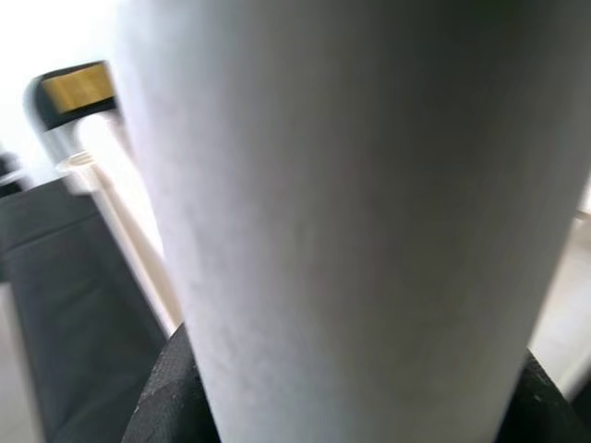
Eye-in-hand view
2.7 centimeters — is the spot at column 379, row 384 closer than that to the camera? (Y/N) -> N
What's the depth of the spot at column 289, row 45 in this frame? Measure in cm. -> Roughly 4 centimeters.
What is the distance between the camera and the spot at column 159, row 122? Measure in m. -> Roughly 0.05 meters from the viewpoint.
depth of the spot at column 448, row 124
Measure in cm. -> Roughly 4 centimeters from the viewpoint.
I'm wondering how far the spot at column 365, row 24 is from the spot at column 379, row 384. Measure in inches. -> Around 2 inches, point to point.
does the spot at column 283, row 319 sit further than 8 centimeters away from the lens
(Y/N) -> N
